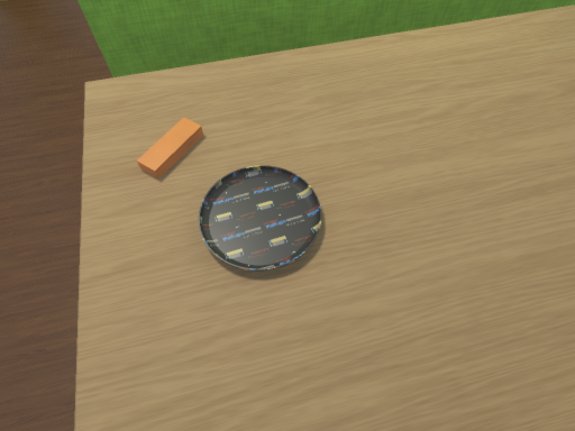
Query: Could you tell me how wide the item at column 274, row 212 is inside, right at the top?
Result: 13.8 cm.
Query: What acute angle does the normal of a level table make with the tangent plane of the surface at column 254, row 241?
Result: 90°.
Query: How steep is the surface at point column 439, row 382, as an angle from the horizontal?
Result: 0°.
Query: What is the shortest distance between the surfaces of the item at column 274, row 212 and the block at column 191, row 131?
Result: 7.2 cm.
